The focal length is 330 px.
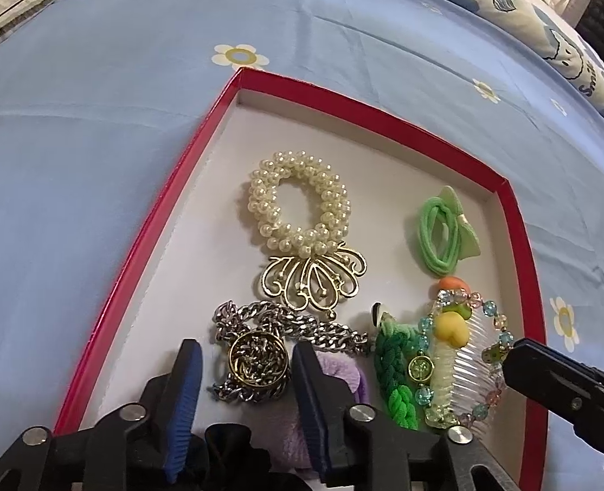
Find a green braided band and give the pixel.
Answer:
(395, 370)

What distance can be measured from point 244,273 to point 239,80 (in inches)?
5.03

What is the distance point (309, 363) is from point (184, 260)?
0.07 meters

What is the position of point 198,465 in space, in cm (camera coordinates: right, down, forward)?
(-3.1, 7.1, 8.7)

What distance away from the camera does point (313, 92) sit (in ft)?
0.67

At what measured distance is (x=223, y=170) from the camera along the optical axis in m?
0.17

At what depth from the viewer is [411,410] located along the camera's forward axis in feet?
0.41

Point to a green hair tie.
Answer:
[444, 229]

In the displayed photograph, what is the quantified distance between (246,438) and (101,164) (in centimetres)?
15.5

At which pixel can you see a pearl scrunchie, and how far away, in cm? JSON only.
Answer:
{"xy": [297, 204], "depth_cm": 17.6}

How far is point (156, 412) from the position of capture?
0.07 m

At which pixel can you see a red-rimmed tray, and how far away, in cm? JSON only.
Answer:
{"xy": [154, 229], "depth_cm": 12.2}

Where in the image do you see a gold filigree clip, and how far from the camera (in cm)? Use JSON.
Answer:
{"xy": [314, 278], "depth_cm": 15.4}

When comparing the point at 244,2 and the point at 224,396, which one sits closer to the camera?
the point at 224,396

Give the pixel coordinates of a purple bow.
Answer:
[335,370]

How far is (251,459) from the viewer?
0.10 metres

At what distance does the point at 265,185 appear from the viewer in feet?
0.55

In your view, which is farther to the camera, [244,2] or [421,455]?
[244,2]

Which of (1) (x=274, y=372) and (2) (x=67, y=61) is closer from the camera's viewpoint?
(1) (x=274, y=372)

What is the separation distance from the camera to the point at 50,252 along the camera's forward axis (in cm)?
12.4

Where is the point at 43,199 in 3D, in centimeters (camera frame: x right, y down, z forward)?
(-13.2, -2.7, 13.5)

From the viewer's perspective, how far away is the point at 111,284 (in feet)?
0.41

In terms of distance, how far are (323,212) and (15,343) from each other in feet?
0.53
